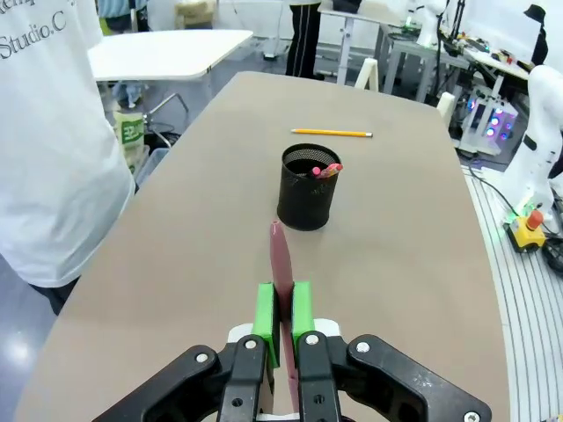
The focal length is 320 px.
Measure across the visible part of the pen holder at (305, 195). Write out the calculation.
Real size ~ 12.5 cm
Edge pixels: (304, 229), (312, 144)
Size in pixels = sqrt((312 - 304)**2 + (229 - 144)**2) = 85 px
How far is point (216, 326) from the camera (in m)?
0.358
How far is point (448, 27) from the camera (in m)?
2.220
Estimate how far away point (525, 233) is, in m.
0.613
